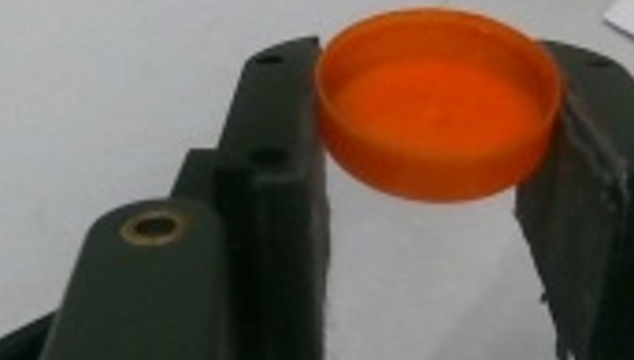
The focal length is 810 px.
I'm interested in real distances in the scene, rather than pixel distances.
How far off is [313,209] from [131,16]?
0.453 ft

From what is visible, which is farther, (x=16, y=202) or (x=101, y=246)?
(x=16, y=202)

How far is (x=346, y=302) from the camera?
0.154 metres

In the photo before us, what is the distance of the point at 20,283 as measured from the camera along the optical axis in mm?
166

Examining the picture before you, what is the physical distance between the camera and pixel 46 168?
182 mm

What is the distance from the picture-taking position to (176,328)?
0.211 ft

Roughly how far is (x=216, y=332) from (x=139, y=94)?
0.440 ft

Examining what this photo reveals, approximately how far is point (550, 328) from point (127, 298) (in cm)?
9.9

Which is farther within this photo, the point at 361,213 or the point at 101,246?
the point at 361,213

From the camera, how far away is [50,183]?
0.179 m

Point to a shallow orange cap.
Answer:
(439,105)

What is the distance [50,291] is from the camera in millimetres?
164

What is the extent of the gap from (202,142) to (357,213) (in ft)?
0.132

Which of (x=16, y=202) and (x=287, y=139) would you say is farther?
(x=16, y=202)

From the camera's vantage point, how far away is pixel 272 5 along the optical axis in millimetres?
201

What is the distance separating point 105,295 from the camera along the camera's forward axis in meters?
0.069

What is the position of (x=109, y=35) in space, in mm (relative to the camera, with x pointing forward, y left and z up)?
(203, 51, 36)

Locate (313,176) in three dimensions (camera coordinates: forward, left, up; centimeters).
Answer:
(8.6, 0.0, 0.0)
